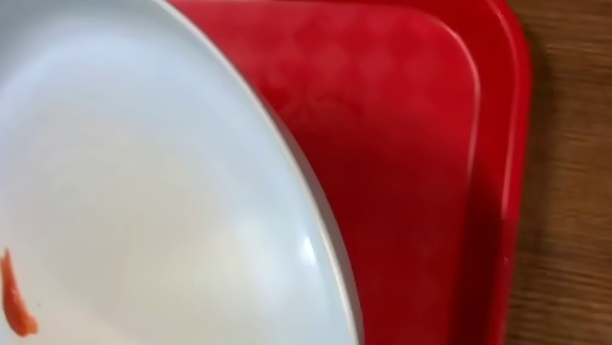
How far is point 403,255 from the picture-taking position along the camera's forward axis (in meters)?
0.157

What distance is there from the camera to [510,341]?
144 millimetres

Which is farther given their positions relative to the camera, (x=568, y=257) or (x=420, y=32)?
(x=420, y=32)

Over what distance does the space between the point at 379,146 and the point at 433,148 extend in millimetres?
19

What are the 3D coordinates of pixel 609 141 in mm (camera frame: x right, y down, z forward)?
(103, -11, 146)

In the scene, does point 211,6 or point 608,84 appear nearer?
point 608,84

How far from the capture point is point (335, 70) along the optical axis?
17.6cm

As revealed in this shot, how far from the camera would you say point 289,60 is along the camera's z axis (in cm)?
18.1

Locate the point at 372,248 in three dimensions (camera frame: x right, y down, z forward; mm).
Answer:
(24, 27, 161)

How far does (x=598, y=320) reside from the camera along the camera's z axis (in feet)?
0.452

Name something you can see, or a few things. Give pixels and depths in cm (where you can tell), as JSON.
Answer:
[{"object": "round pale cyan-blue plate", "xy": [123, 231]}, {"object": "large red rectangular plastic tray", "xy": [480, 160], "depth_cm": 15.5}, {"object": "small orange-brown stain", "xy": [13, 295]}]

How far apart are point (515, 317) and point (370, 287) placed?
5.0 centimetres

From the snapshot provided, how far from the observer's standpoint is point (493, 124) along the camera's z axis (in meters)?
0.153

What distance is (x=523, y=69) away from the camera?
146mm

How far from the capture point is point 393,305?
15.5cm

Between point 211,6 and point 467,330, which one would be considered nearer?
point 467,330

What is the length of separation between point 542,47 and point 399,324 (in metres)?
0.110

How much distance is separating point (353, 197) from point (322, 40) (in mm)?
61
